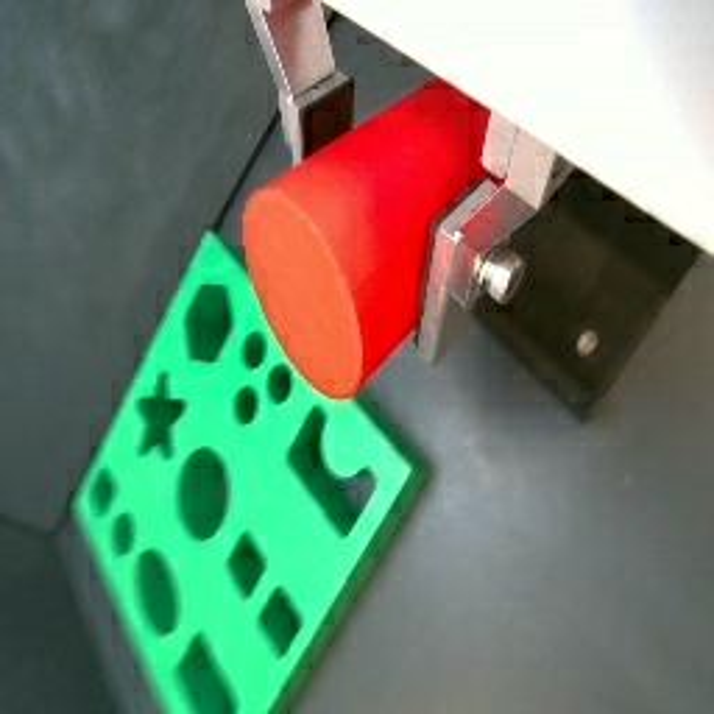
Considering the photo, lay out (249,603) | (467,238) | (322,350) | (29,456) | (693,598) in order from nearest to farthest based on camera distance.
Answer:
(467,238), (322,350), (693,598), (249,603), (29,456)

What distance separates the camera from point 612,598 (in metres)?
0.258

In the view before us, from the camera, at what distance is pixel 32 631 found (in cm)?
41.1

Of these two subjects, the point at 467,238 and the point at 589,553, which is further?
the point at 589,553

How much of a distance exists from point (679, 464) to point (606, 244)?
108 mm

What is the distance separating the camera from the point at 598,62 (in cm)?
6.3

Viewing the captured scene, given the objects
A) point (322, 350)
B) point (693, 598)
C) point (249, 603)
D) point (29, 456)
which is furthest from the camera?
point (29, 456)

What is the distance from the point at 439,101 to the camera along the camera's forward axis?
0.140m

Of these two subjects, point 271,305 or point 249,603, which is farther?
point 249,603

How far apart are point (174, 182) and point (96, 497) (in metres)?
0.229

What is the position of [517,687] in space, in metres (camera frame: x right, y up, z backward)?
(0.107, -0.155, -0.273)

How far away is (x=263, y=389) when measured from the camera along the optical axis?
32.4 centimetres

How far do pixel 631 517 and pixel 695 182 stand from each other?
0.818ft

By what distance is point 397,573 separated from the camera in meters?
0.315

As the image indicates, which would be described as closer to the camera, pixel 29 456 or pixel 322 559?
pixel 322 559

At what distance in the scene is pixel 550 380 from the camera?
0.772 feet

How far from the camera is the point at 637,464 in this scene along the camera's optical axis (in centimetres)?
26.1

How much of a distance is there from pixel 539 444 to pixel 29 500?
502mm

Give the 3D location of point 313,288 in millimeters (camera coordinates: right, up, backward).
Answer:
(-10, 15, -121)

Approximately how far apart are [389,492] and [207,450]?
158mm

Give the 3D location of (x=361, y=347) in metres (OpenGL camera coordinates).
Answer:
(0.003, 0.003, -0.115)

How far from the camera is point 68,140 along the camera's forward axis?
379 mm

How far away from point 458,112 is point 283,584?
0.249 metres
